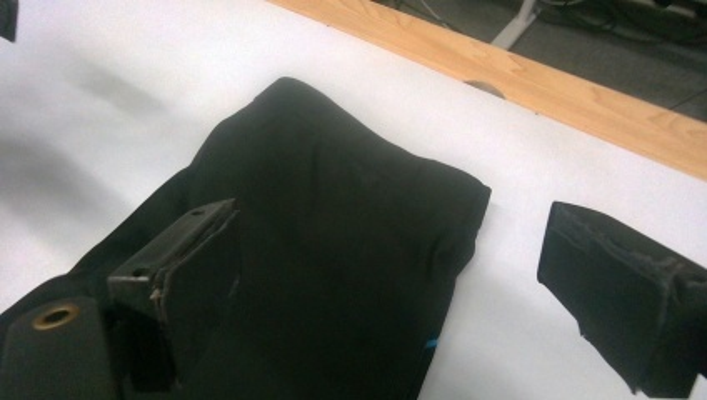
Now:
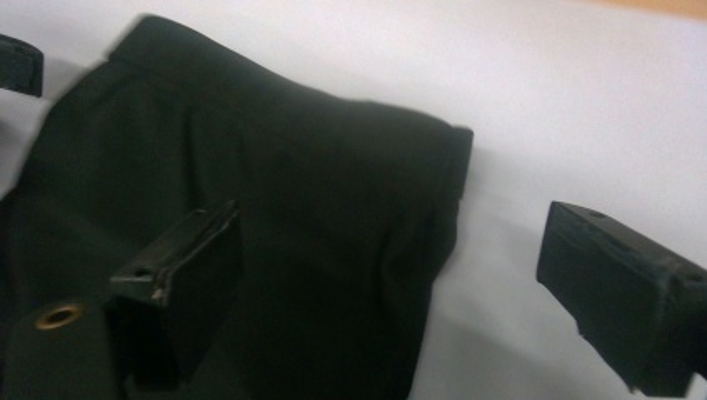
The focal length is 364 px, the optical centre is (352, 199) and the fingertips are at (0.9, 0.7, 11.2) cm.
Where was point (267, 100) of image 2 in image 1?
[368, 148]
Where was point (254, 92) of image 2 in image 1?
[360, 141]
